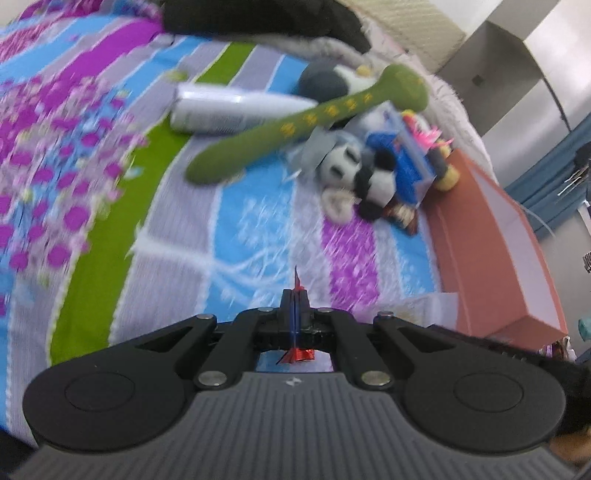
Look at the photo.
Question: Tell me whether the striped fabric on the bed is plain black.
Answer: No, it has stripes in several bright colours.

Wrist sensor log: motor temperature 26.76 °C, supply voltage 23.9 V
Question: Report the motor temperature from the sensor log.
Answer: 26.76 °C

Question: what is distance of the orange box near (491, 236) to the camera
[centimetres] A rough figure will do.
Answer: 32 cm

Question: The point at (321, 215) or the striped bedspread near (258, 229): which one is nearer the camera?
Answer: the striped bedspread near (258, 229)

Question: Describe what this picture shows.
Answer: A black gripper reaches over a bed with a colourful striped cover, where a long green toy, a white cylinder and several plush toys lie beside a pinkish-orange box.

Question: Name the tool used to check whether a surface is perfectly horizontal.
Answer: A spirit level

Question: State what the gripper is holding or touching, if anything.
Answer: A small, pointed red object appears to be between the gripper's jaws.

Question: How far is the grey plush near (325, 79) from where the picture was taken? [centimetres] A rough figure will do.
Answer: 39 cm

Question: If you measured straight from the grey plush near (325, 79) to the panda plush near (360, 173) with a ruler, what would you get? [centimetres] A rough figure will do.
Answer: 18 cm

